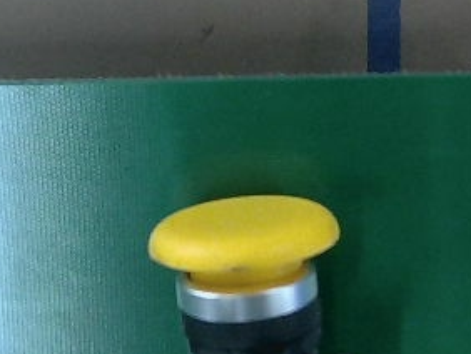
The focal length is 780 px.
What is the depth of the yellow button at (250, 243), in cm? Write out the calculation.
Physical size ≈ 4.0 cm
Opposite edges: (149, 243), (334, 243)
Size in pixels = 334 − 149 = 185 px
Distance = focal length × physical size / size in pixels = 780 × 4.0 / 185 = 16.9 cm
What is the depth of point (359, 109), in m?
0.176
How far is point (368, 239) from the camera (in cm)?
18.0
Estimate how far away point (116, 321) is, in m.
0.184
